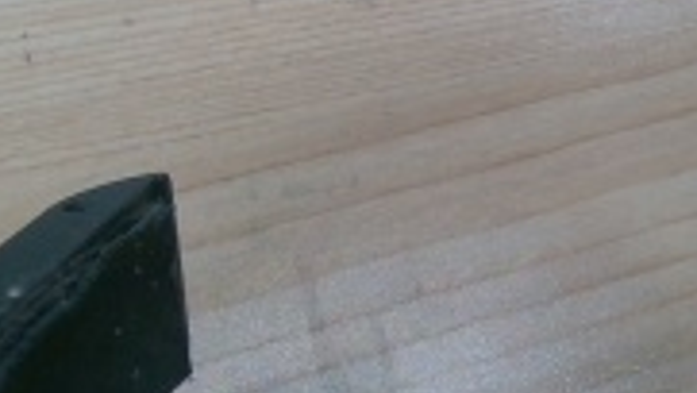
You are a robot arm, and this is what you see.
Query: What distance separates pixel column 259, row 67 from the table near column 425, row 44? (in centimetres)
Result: 3.2 cm.
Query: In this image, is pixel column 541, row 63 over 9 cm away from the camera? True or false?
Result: True.
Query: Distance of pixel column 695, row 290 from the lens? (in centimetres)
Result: 12.7 cm.
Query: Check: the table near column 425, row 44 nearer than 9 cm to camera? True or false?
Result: False.
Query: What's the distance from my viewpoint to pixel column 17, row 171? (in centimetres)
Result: 15.2 cm.
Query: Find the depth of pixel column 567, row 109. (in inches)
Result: 5.8 in.
